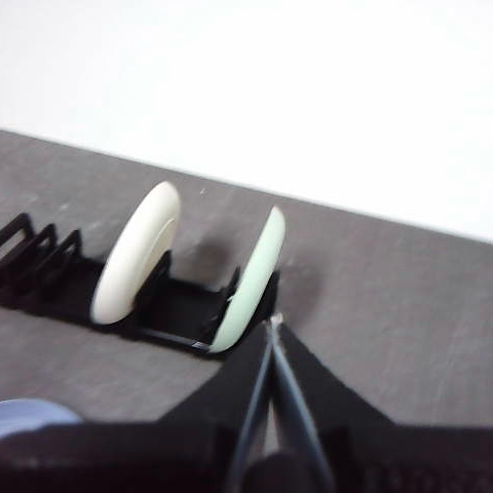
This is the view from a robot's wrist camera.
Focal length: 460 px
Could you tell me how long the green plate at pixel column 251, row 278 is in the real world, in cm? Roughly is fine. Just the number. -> 17
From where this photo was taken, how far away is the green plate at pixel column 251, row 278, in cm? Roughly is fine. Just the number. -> 49
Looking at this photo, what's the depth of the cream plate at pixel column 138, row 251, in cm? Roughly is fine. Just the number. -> 52
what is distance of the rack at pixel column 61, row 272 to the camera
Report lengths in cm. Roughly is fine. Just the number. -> 67
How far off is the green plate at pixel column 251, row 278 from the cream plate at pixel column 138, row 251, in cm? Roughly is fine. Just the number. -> 13
